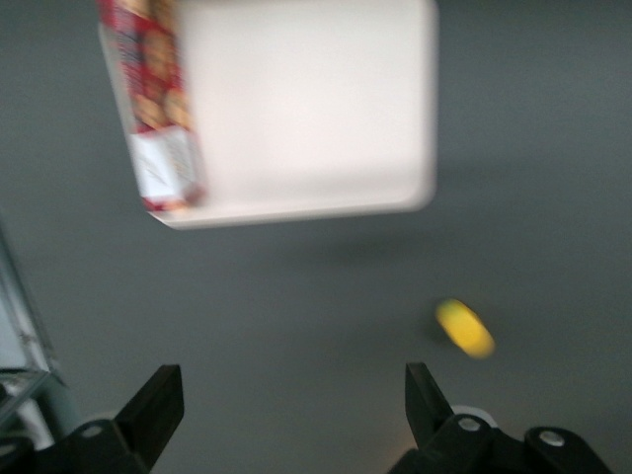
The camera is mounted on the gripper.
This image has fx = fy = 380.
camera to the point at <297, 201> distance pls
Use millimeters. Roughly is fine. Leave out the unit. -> 529
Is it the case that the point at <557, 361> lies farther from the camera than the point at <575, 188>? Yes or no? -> Yes
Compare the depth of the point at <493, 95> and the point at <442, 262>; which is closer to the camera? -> point at <493, 95>
